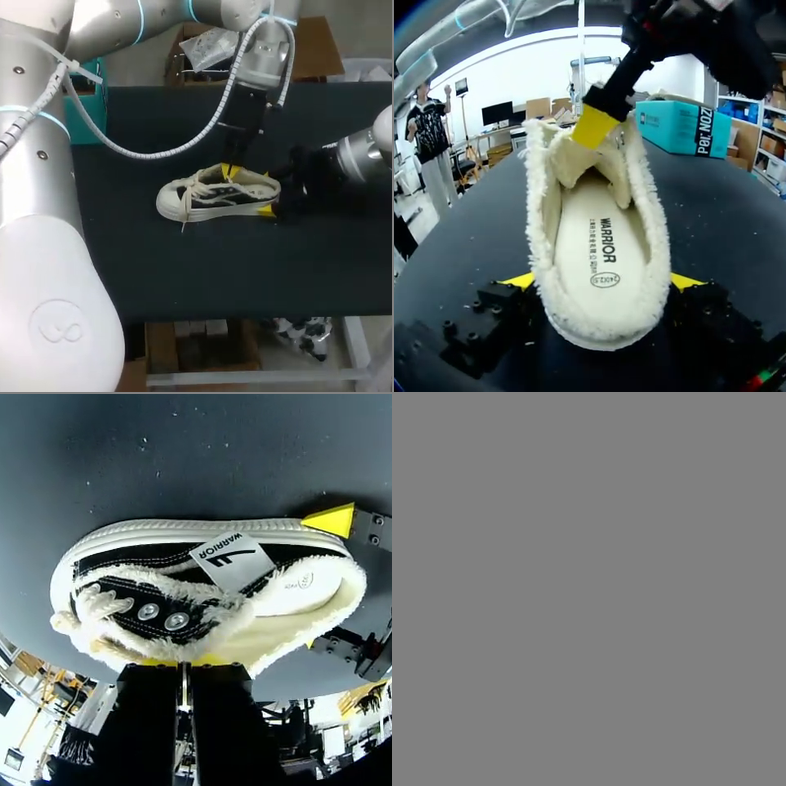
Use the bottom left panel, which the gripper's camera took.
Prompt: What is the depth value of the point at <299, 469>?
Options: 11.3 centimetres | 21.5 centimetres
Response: 11.3 centimetres

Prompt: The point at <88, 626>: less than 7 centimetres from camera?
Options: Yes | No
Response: No

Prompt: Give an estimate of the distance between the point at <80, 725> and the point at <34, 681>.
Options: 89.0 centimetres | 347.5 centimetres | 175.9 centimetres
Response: 175.9 centimetres

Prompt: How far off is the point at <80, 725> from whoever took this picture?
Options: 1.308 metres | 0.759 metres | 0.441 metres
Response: 1.308 metres

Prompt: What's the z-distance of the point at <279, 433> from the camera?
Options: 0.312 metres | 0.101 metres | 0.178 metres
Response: 0.101 metres

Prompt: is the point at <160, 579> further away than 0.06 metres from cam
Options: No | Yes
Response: Yes

